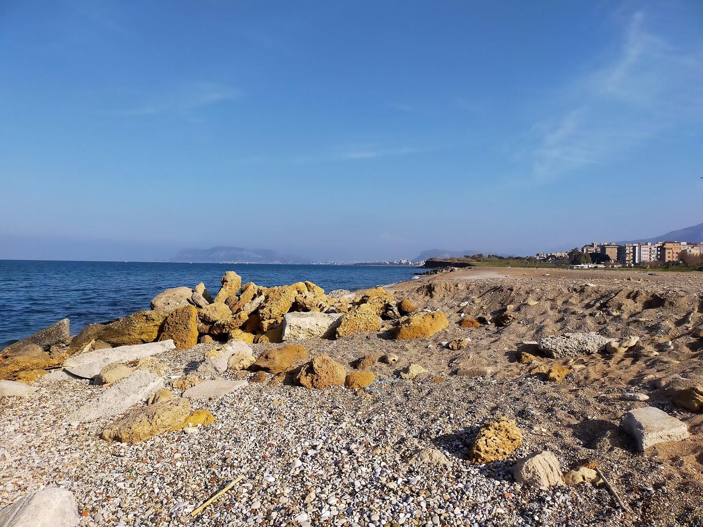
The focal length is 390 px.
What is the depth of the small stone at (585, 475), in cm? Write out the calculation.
Endpoints: (564, 479), (600, 477)
Real size ≈ 38.9 cm
Size in the image = √((600 − 564)² + (479 − 477)²) = 36 px
Distance from the camera = focal length × real size ÷ size in the image = 390 × 38.9 ÷ 36 = 421.4 cm
